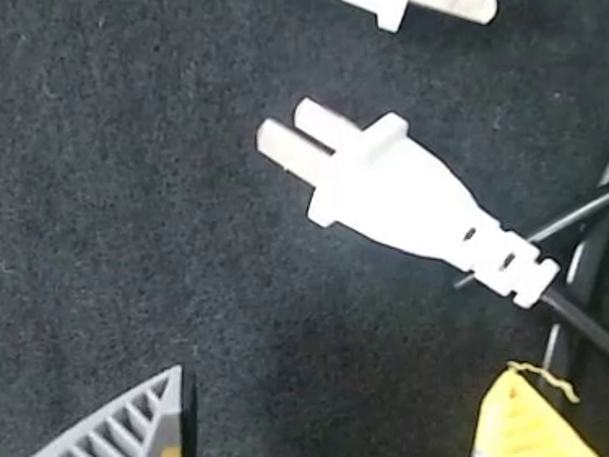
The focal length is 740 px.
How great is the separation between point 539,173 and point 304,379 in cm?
5.6

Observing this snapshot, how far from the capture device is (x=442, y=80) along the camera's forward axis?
144 millimetres

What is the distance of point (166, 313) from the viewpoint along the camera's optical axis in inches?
5.87

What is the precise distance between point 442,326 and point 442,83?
4.5 cm

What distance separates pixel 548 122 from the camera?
138 millimetres

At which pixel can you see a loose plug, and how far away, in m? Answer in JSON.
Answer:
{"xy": [398, 195], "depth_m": 0.124}

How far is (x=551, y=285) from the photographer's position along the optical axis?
128 mm

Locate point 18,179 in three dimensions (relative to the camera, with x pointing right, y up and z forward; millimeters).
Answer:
(-65, 11, 163)

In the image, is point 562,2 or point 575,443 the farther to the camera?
point 562,2

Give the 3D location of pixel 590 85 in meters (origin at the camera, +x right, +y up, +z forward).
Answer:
(0.049, 0.025, 0.137)

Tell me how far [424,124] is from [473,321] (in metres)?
0.04

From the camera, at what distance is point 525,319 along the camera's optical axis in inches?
5.23

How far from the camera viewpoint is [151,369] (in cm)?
14.8

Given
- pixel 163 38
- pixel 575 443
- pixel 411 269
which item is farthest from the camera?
pixel 163 38

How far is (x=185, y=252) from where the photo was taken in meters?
0.15

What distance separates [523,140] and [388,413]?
55 millimetres

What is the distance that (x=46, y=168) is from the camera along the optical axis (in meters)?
0.16

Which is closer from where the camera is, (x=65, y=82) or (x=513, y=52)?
(x=513, y=52)
